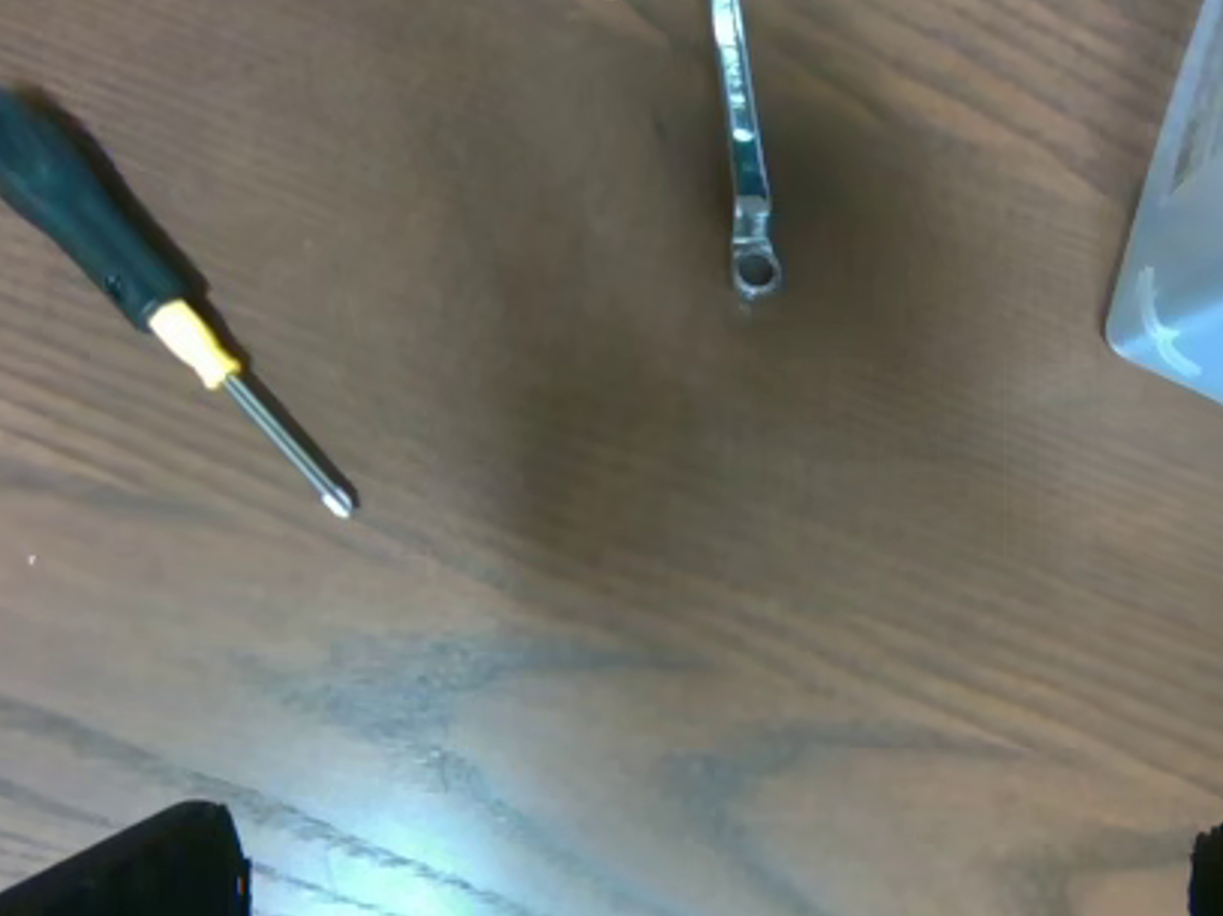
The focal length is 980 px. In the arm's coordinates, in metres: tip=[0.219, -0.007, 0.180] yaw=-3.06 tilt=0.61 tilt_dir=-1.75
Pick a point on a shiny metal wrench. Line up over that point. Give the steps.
Shiny metal wrench: pixel (752, 250)
Going straight down, the gripper lands at: (597, 717)
Offset right in the image ≈ 0.043 m
Offset up in the image ≈ 0.141 m
Image right, in the arm's axes = (cos(yaw), sin(yaw)) = (cos(-3.06), sin(-3.06)) = (-0.997, -0.082)
Image up, in the arm's axes = (-sin(yaw), cos(yaw)) = (0.082, -0.997)
Move = offset right * image right + offset up * image up = 0.043 * (-0.997, -0.082) + 0.141 * (0.082, -0.997) = (-0.031, -0.144) m
Goal = tip + move = (0.219, -0.007) + (-0.031, -0.144) = (0.188, -0.151) m
Distance to move = sqrt((-0.031)^2 + (-0.144)^2) = 0.147 m
Lined up before moving (within 0.02 m)? 0.147 >= 0.02, so no
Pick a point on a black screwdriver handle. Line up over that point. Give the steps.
Black screwdriver handle: pixel (25, 154)
Going straight down, the gripper lands at: (597, 717)
Offset right in the image ≈ -0.156 m
Offset up in the image ≈ 0.148 m
Image right, in the arm's axes = (cos(yaw), sin(yaw)) = (cos(-3.06), sin(-3.06)) = (-0.997, -0.082)
Image up, in the arm's axes = (-sin(yaw), cos(yaw)) = (0.082, -0.997)
Move = offset right * image right + offset up * image up = -0.156 * (-0.997, -0.082) + 0.148 * (0.082, -0.997) = (0.168, -0.135) m
Goal = tip + move = (0.219, -0.007) + (0.168, -0.135) = (0.387, -0.142) m
Distance to move = sqrt(0.168^2 + (-0.135)^2) = 0.216 m
Lined up before moving (within 0.02 m)? 0.216 >= 0.02, so no
